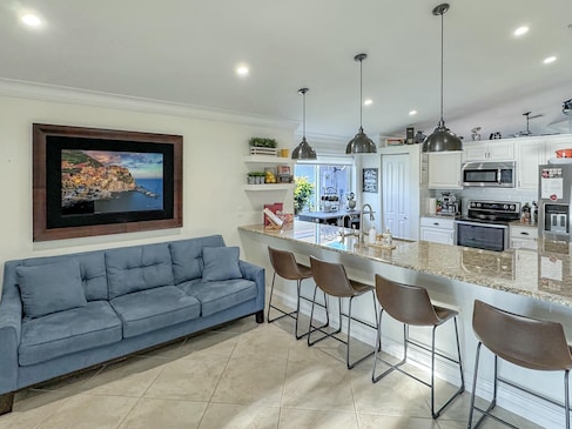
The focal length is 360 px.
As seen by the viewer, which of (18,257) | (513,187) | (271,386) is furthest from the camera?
(513,187)

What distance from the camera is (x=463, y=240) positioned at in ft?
18.8

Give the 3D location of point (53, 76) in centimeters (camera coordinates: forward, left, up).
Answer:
(315, 203, 119)

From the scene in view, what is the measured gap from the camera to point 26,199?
326 centimetres

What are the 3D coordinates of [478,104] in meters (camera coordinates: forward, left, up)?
(5.34, -2.78, 1.58)

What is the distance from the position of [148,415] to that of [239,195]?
2982mm

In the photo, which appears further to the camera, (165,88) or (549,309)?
(165,88)

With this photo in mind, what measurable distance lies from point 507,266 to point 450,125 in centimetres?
451

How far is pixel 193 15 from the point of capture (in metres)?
2.68

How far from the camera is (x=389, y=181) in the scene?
669 centimetres

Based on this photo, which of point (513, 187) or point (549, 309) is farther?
point (513, 187)

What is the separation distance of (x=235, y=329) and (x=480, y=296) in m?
2.36

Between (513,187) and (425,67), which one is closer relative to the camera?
(425,67)

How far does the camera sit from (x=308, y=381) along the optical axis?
8.96 ft

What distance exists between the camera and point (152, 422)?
2.26m

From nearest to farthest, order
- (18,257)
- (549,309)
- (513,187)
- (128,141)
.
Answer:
(549,309), (18,257), (128,141), (513,187)

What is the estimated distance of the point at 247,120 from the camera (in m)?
4.81

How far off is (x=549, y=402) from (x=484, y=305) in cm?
83

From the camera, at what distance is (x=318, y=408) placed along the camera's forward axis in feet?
7.84

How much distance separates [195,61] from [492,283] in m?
2.95

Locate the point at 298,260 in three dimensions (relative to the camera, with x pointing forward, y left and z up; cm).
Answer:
(418, -15, -55)

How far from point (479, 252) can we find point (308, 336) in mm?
1721

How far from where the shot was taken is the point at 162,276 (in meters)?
3.71
